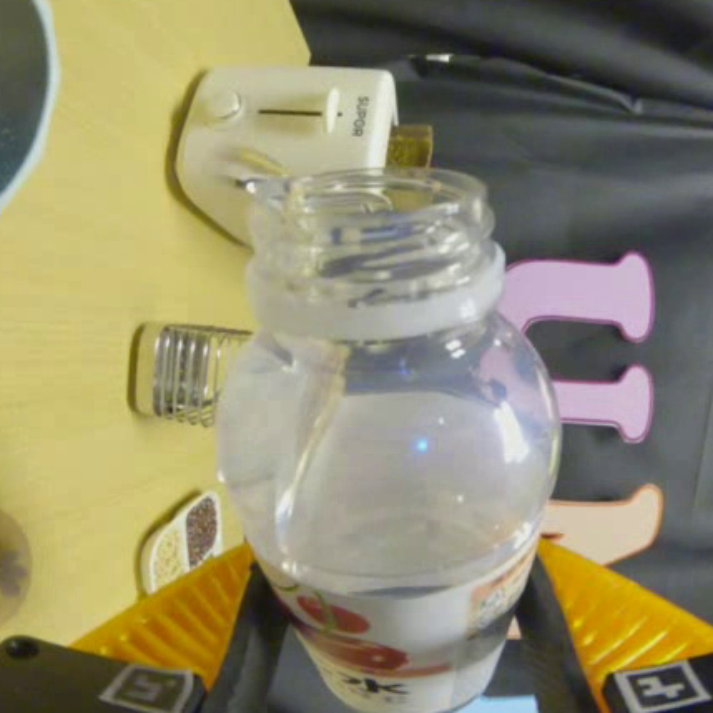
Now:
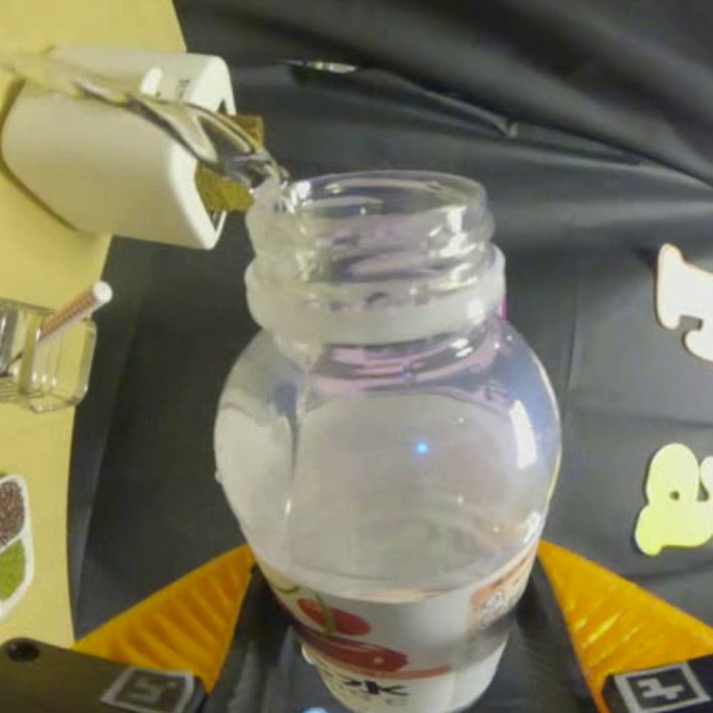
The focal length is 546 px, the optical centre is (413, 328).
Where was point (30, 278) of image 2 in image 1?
[222, 302]
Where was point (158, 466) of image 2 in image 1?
hidden
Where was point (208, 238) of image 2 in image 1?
hidden
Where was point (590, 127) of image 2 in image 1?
[712, 97]
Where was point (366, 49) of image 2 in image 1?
[486, 38]
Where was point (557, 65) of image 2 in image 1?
[675, 41]
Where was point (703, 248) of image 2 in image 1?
out of view
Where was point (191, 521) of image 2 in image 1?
hidden
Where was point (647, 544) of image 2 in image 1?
out of view
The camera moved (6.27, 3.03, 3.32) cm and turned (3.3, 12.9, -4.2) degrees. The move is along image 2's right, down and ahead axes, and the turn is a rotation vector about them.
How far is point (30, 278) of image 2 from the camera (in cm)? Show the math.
In image 1: (222, 302)
Lens distortion: too large to triangulate
Depth ≈ 42.6 cm
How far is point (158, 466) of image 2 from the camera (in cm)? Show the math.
In image 1: hidden, so can't triangulate
Depth ≈ 71.4 cm
